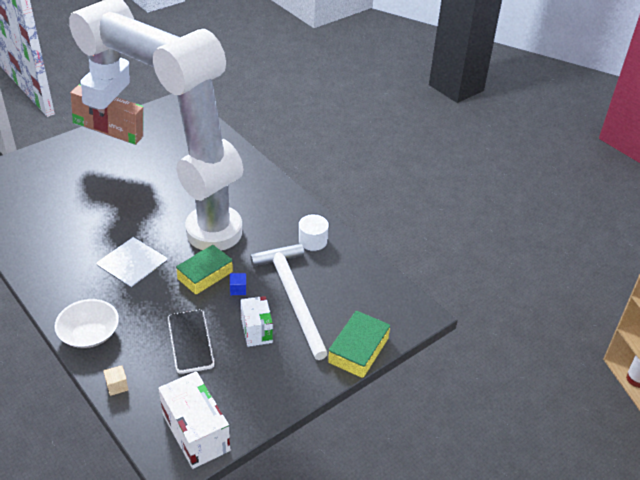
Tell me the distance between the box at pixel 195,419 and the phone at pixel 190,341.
24 centimetres
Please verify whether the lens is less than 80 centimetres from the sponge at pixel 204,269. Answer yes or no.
no
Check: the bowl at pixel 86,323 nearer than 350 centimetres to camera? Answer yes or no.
yes
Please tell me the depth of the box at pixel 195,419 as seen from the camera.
134 centimetres
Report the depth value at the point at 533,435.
249 centimetres
